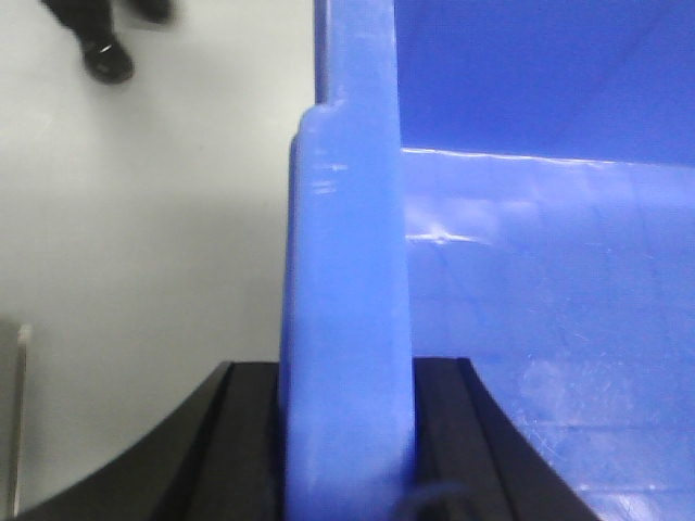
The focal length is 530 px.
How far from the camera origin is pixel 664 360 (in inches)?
11.51

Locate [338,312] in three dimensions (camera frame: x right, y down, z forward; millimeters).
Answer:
(1, 12, 85)

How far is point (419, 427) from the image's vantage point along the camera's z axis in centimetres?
8.2

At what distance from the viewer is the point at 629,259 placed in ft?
1.012

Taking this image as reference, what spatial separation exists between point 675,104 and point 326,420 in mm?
276

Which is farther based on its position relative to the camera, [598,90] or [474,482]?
[598,90]

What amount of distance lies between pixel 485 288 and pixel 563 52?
4.85 inches

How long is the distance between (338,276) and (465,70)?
0.613 ft

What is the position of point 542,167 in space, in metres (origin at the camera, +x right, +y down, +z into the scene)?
(0.124, -0.041, 0.319)

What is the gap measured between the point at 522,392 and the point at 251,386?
21.8cm

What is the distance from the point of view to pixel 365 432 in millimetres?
80

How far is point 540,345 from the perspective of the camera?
283 millimetres

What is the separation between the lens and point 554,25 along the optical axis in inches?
8.84

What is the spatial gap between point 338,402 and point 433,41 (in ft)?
0.615

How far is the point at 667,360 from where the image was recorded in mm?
293

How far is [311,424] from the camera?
0.080 metres

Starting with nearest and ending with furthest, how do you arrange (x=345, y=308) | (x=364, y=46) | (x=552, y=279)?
(x=345, y=308) → (x=364, y=46) → (x=552, y=279)

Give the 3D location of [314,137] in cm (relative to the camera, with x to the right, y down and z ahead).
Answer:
(-0.3, -1.8, 9.6)

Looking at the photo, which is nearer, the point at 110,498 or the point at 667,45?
the point at 110,498

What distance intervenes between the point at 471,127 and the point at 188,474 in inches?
10.03

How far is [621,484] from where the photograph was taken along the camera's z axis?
26.6cm

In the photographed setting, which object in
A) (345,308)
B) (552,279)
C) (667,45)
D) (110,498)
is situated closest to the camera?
(110,498)

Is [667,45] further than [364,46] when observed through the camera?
Yes
